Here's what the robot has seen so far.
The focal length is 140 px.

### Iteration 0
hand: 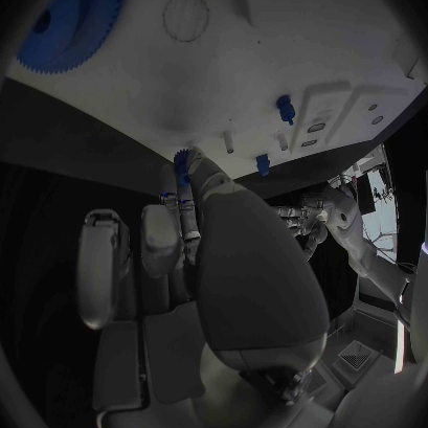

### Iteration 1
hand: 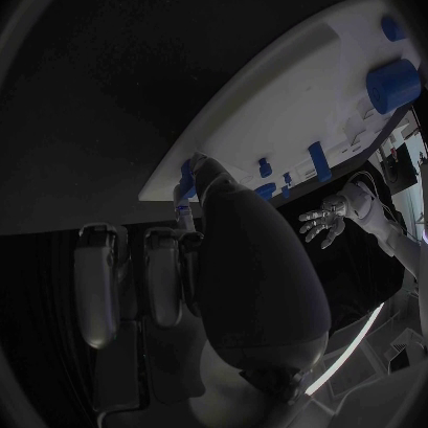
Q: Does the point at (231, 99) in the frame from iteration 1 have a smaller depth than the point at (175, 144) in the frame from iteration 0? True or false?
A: true
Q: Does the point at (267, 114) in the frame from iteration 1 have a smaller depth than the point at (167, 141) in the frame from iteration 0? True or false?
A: true
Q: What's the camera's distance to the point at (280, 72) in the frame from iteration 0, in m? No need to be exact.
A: 0.08 meters
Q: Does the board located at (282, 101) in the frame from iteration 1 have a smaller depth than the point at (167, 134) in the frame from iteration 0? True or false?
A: true
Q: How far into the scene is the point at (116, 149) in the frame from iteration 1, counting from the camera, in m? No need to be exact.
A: 0.10 meters
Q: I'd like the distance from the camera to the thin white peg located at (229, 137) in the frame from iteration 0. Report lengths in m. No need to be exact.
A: 0.15 meters
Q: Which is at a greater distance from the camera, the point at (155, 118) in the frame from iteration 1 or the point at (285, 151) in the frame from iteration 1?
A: the point at (285, 151) in the frame from iteration 1
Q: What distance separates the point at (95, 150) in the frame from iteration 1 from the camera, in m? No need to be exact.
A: 0.08 meters
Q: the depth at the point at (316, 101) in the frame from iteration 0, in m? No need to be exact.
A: 0.10 meters
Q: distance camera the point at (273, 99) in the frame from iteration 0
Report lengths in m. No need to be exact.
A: 0.11 meters
